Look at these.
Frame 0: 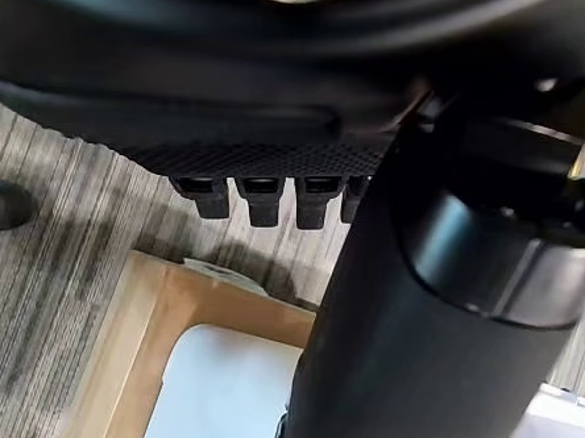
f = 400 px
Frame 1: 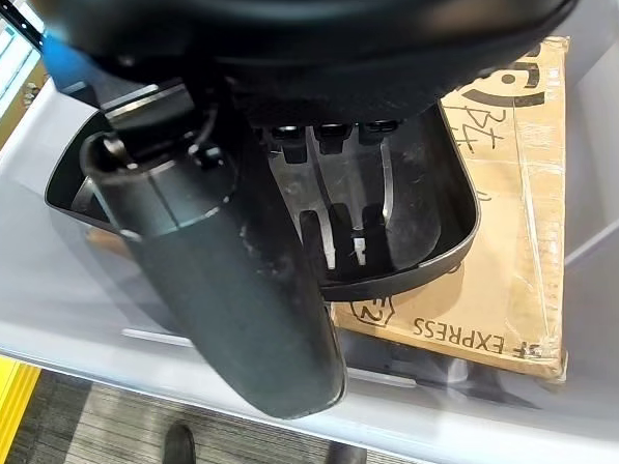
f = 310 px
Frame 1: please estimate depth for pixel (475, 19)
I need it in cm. 4.8cm.
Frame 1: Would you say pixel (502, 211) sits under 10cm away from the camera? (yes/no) No.
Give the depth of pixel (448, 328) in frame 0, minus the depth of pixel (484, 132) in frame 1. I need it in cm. -18.4cm.
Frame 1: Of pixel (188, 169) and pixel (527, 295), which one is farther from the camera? Pixel (527, 295).
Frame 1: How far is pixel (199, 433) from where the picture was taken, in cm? 62.9cm.
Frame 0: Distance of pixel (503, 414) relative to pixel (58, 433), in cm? 61.9cm.
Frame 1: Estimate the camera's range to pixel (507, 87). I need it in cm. 26.0cm.
